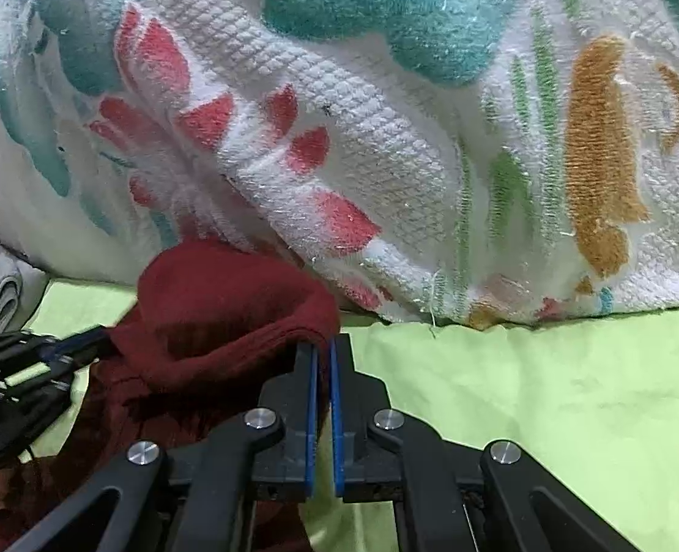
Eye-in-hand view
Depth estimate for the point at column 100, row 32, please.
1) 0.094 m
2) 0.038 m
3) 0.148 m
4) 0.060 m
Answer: 3)
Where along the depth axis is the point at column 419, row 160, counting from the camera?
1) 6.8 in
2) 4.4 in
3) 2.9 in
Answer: 1)
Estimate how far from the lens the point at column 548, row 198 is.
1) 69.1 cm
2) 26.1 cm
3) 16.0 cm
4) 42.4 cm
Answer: 3)
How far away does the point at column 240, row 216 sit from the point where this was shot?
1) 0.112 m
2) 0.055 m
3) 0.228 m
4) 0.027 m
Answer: 3)
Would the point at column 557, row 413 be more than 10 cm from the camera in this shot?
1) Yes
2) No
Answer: 1)
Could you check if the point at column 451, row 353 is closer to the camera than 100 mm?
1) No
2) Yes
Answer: 1)
